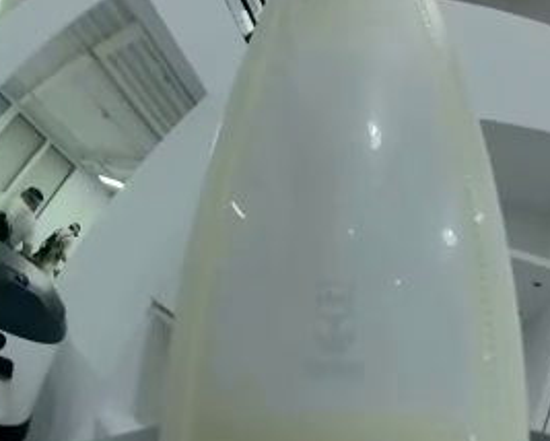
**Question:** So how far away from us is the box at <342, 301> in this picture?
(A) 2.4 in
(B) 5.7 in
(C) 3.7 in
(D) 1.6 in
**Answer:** (A) 2.4 in

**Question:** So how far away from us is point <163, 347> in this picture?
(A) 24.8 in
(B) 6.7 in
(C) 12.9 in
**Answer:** (A) 24.8 in

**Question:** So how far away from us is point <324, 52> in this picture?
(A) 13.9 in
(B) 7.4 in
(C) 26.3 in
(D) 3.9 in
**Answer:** (D) 3.9 in

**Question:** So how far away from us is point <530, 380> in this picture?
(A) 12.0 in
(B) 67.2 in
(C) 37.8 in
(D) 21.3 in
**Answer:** (A) 12.0 in

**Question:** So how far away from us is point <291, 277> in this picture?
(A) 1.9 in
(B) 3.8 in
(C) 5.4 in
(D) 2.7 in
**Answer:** (D) 2.7 in

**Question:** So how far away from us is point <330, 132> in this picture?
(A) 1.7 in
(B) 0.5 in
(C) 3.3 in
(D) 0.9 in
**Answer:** (C) 3.3 in

